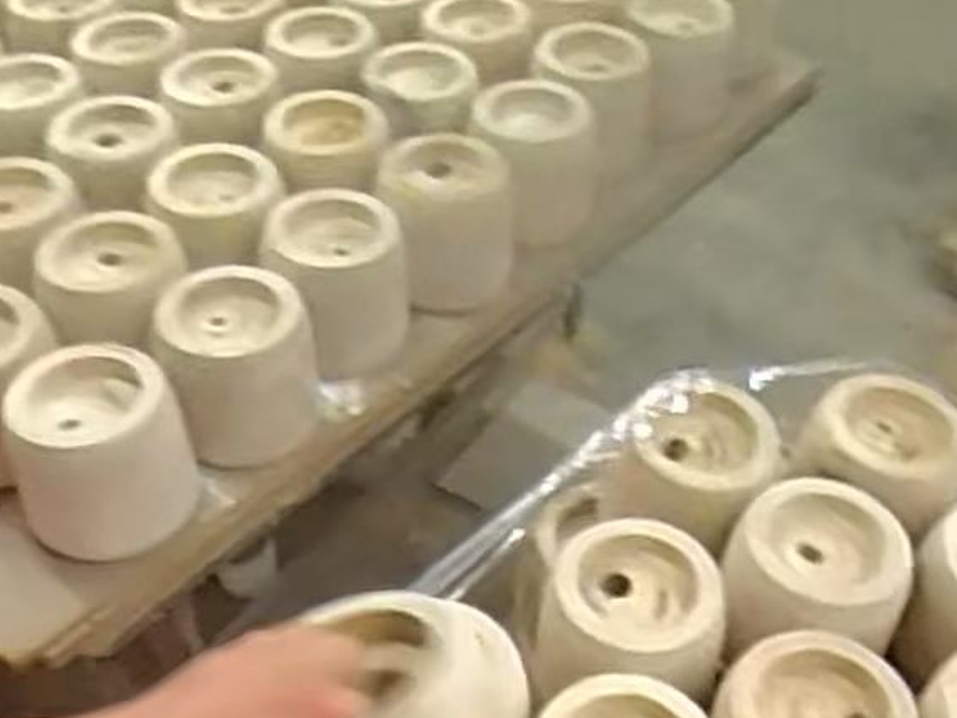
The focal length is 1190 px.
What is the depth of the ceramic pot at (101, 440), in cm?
96.4
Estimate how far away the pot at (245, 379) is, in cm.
99.3
